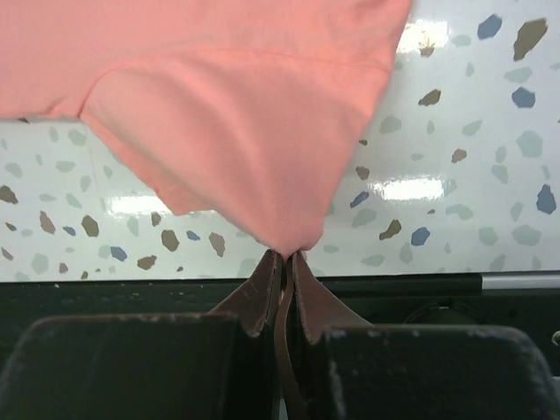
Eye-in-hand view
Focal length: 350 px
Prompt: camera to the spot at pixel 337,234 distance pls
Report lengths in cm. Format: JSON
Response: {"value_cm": 27}

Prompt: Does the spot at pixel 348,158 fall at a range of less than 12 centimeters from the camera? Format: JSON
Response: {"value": false}

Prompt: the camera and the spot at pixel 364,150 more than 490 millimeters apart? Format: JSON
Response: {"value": false}

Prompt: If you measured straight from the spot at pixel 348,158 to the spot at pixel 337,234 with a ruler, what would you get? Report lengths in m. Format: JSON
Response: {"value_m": 0.06}

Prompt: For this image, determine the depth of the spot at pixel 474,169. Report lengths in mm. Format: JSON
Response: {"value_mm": 242}

